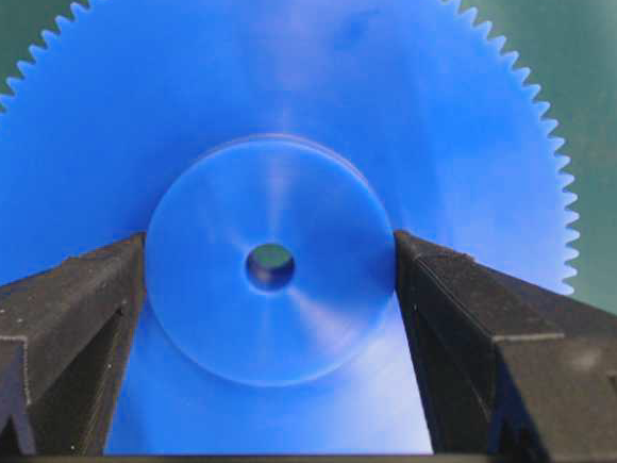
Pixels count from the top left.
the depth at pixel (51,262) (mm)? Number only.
177
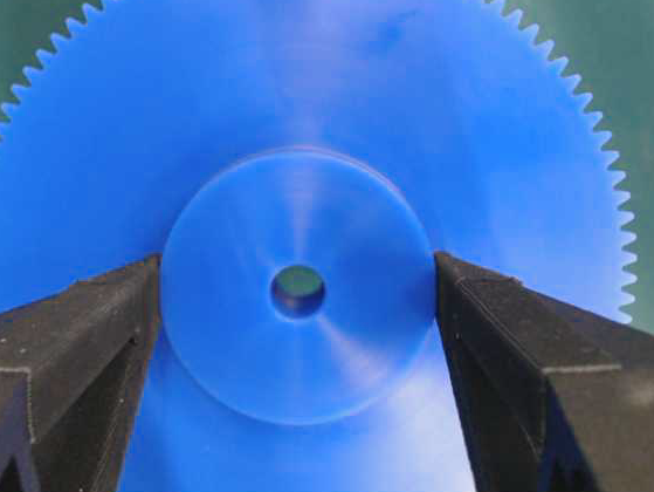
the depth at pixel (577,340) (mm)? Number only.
105
